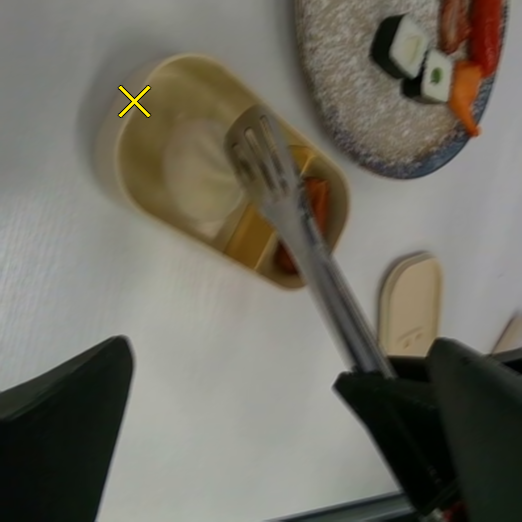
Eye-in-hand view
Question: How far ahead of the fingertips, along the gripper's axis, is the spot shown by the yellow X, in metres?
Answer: 0.169

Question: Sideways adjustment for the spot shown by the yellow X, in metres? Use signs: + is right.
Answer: -0.083

